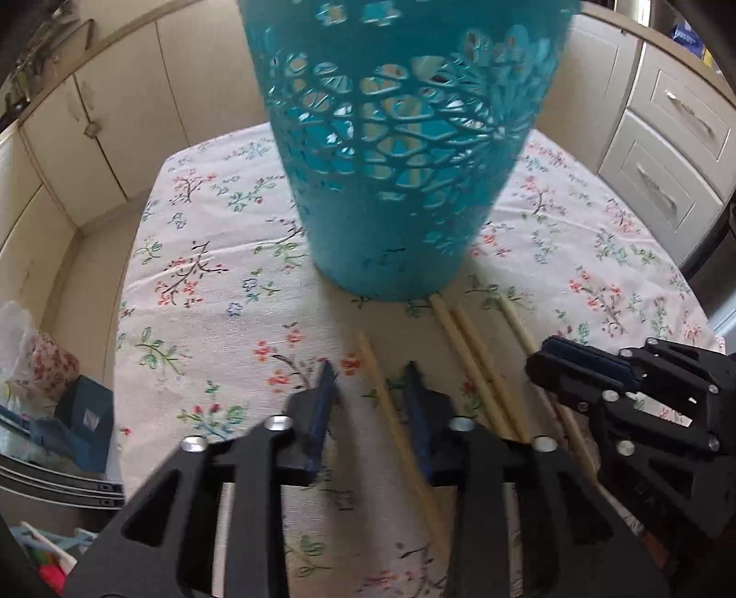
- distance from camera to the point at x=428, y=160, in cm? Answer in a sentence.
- In this image, the depth of the point at x=428, y=160 is roughly 7.5 cm.
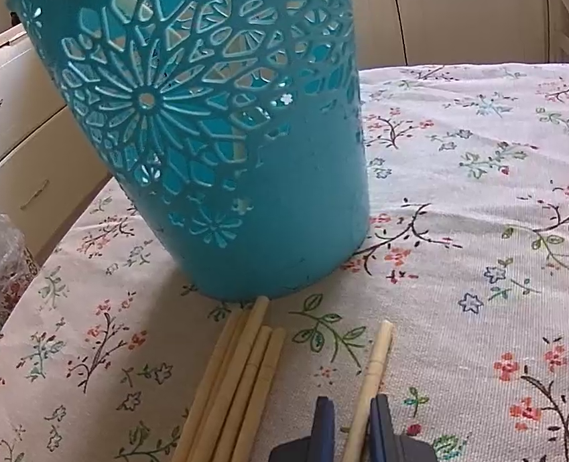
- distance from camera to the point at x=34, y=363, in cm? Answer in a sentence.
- In this image, the depth of the point at x=34, y=363 is roughly 19.6 cm.
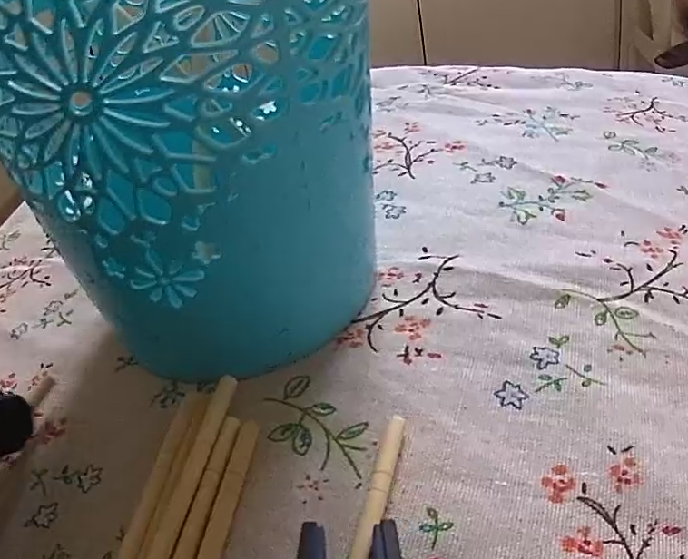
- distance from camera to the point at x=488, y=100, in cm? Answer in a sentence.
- In this image, the depth of the point at x=488, y=100 is roughly 32.0 cm.
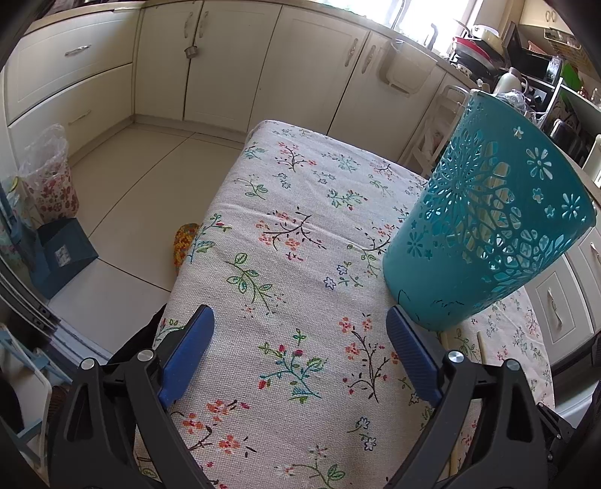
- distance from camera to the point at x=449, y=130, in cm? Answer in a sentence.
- In this image, the depth of the point at x=449, y=130 is roughly 64.1 cm.
